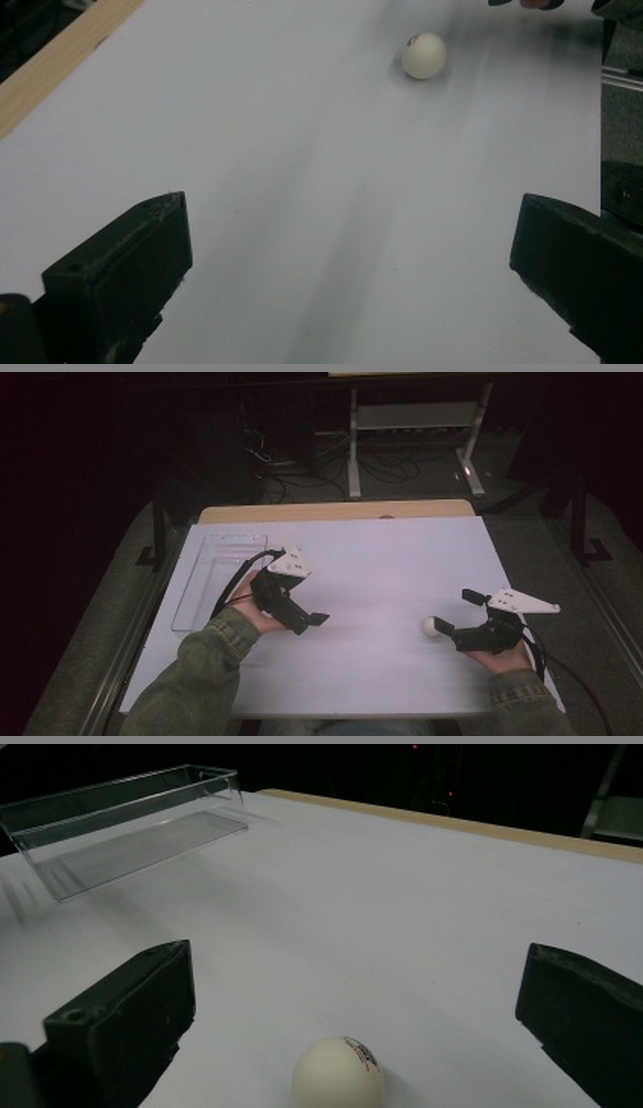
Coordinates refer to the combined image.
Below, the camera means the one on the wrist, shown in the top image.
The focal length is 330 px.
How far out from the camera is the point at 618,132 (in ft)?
3.094

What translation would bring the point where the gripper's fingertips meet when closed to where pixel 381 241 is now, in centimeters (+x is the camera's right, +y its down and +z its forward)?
(3.5, 3.7, 13.4)

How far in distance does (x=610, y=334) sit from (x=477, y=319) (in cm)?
17.2

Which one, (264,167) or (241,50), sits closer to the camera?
(264,167)

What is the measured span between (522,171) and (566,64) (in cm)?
13.9

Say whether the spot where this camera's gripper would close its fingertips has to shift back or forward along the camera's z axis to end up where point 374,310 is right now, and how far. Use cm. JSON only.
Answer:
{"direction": "forward", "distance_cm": 11.1}

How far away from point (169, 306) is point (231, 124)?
0.538 feet

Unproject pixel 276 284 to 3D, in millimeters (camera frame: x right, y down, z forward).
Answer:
(-32, 73, 237)

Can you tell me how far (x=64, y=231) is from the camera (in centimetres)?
26.8

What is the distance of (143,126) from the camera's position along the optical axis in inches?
12.44

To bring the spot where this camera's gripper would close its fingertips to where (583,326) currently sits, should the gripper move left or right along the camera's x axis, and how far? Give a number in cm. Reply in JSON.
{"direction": "right", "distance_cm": 4.6}

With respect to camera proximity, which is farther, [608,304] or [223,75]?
[223,75]

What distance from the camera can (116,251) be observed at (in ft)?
0.200

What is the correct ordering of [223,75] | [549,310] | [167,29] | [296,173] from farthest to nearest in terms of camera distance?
[167,29]
[223,75]
[296,173]
[549,310]

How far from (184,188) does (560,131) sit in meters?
0.326

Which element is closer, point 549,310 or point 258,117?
point 549,310

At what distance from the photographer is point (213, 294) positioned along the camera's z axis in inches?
9.29

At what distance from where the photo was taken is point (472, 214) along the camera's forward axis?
25.2 centimetres

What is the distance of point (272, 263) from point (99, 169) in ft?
0.611

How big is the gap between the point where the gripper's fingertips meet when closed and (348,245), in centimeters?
14.0

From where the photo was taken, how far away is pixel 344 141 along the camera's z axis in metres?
0.293

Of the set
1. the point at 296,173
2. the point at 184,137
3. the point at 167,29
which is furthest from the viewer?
the point at 167,29

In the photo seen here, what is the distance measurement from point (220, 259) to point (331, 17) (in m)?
0.292

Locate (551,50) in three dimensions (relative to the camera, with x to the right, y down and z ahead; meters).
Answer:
(0.230, -0.132, 0.326)

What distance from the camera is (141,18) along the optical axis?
39.7 cm

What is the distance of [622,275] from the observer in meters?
0.062

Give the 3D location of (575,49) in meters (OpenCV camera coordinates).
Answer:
(0.253, -0.132, 0.325)
